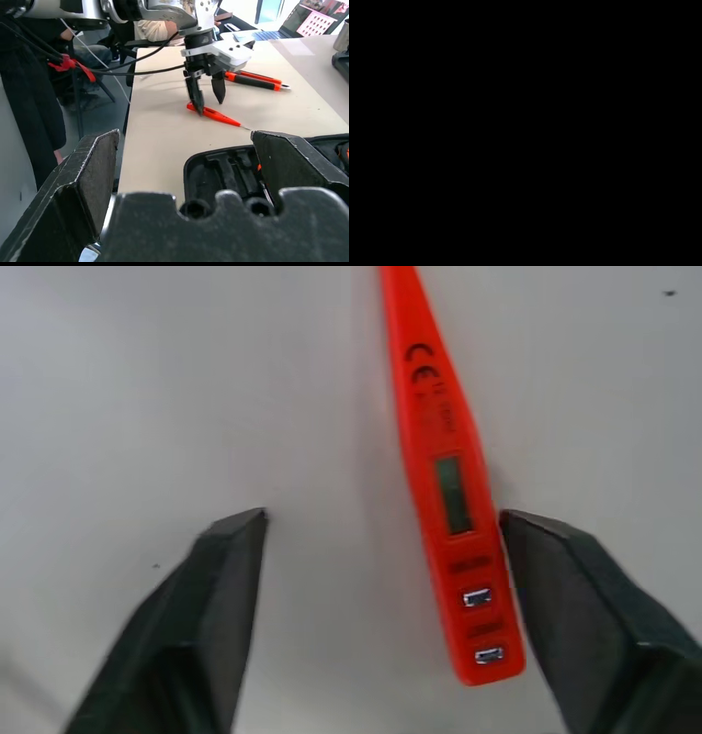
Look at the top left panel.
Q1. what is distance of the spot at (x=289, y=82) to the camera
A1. around 46.6 cm

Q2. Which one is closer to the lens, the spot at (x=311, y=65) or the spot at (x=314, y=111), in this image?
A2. the spot at (x=314, y=111)

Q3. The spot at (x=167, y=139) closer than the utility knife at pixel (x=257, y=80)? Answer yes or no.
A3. yes

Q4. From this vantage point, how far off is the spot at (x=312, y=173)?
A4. around 6.2 cm

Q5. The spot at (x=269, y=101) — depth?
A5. around 42.0 cm

